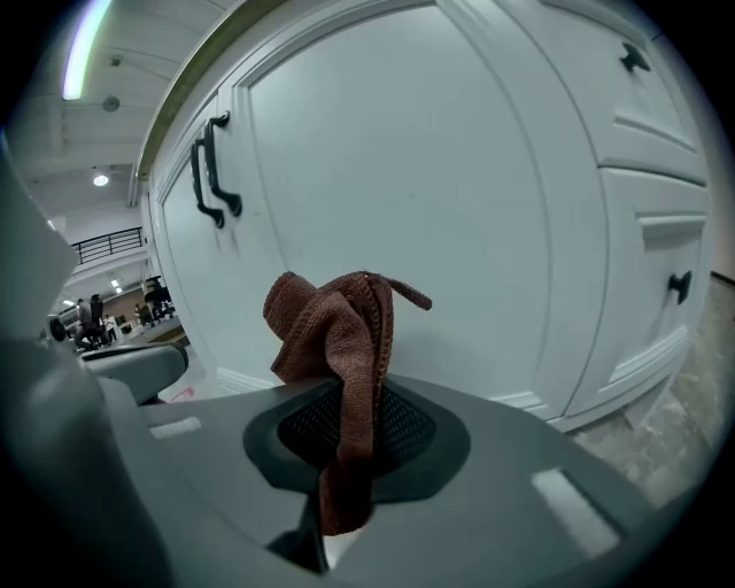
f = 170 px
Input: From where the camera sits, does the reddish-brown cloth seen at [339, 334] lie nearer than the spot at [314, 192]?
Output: yes
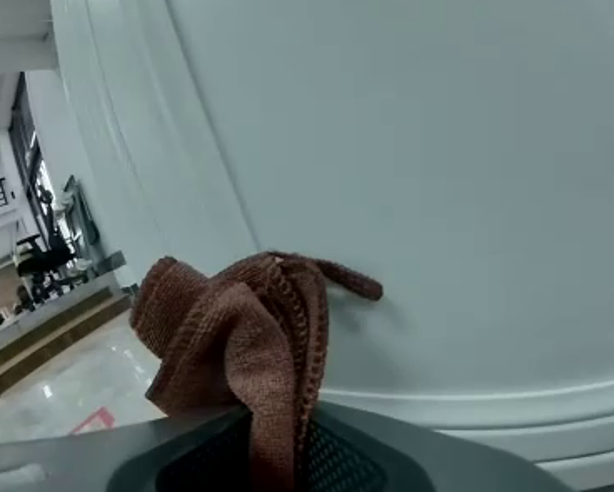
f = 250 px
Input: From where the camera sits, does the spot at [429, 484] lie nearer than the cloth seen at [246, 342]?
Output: yes
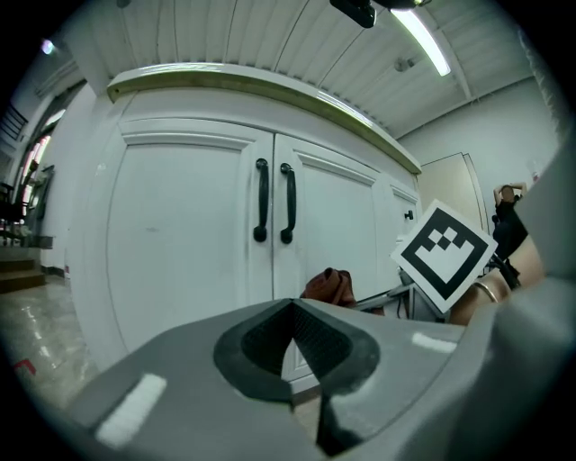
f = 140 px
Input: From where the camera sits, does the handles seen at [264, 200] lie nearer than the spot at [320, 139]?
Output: yes
